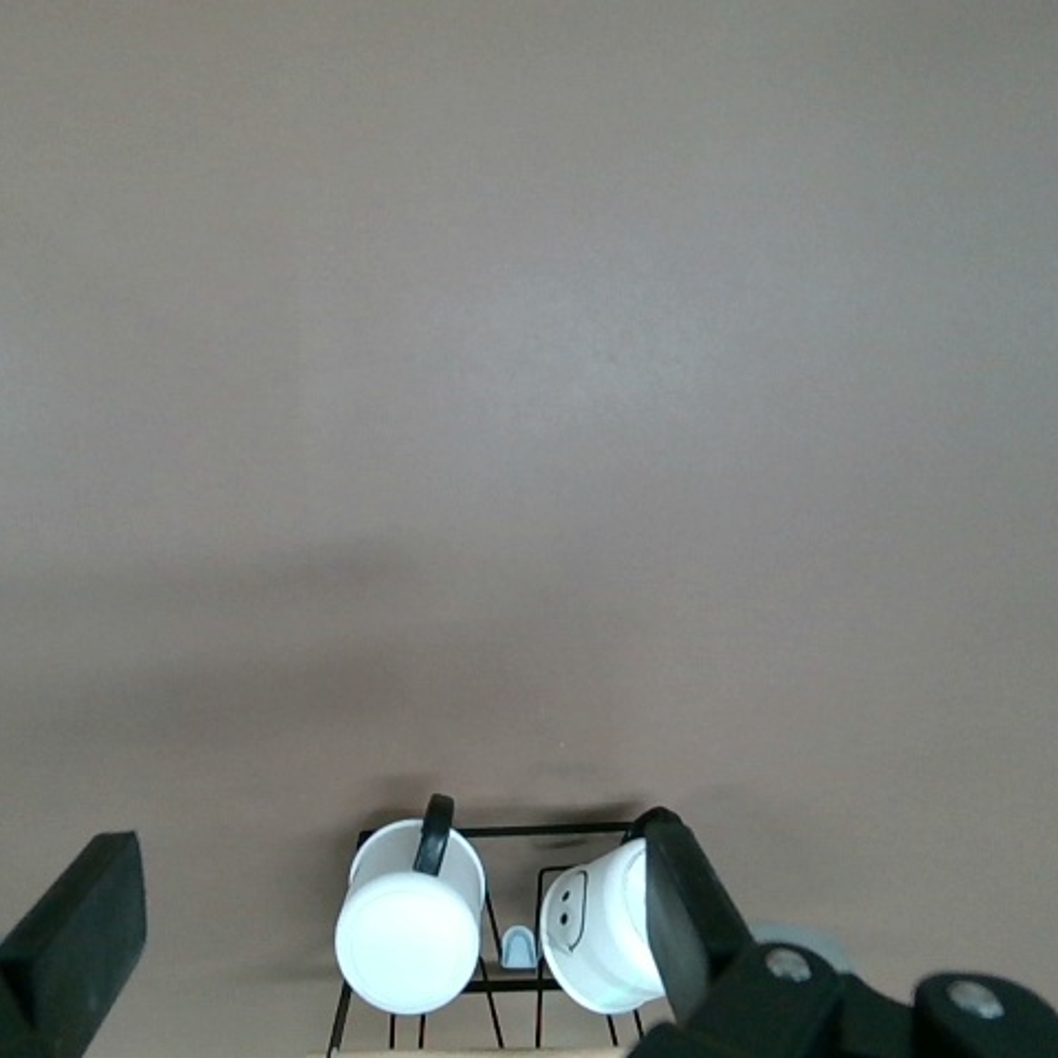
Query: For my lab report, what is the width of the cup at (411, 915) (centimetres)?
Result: 8.3 centimetres.
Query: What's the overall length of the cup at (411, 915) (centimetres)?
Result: 11.7 centimetres.
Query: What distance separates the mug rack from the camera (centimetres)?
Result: 59.2 centimetres.
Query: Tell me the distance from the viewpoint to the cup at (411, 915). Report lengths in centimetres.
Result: 50.2 centimetres.
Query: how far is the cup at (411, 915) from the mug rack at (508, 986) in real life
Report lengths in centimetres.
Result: 14.3 centimetres.
